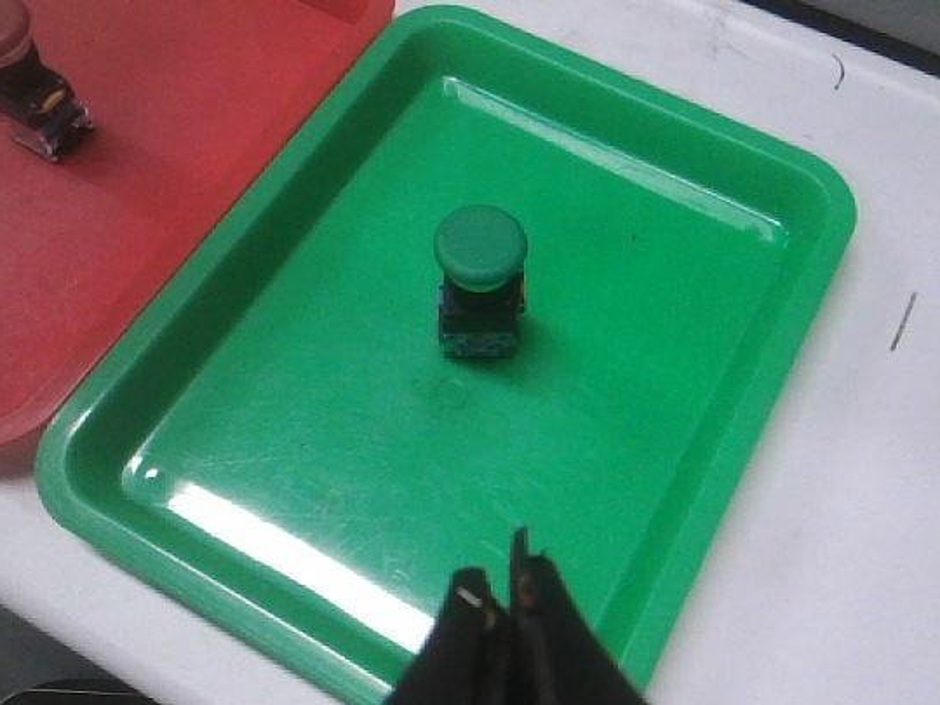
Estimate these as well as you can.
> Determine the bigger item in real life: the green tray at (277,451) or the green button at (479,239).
green tray
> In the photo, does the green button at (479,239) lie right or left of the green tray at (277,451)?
right
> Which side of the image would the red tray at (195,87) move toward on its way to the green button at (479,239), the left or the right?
right
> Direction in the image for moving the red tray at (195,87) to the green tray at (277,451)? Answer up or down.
down
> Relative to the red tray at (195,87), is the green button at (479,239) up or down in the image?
down
